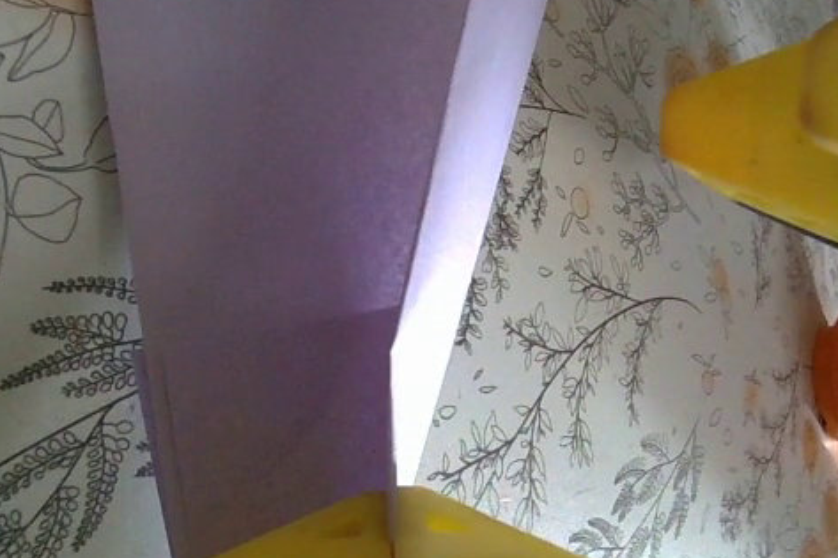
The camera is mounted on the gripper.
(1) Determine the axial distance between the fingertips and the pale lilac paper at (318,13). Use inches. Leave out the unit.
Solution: 1.9
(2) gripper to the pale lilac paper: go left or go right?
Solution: left
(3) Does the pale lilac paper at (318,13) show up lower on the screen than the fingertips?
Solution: no
